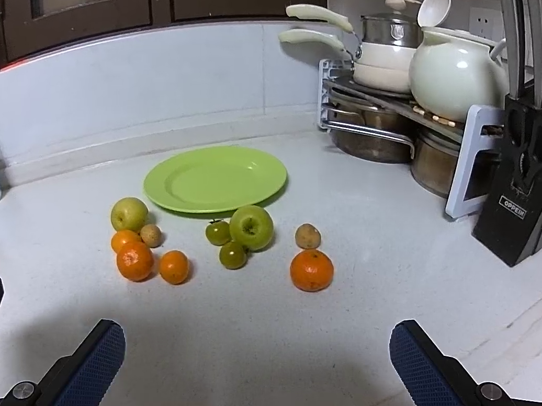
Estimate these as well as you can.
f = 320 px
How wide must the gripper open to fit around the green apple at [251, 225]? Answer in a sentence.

The physical width of the green apple at [251, 225] comes out to 4.8cm.

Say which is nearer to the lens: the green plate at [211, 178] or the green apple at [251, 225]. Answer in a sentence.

Between the green plate at [211, 178] and the green apple at [251, 225], the one more in the foreground is the green apple.

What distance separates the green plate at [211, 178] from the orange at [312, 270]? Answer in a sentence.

The green plate at [211, 178] and the orange at [312, 270] are 27.1cm apart.

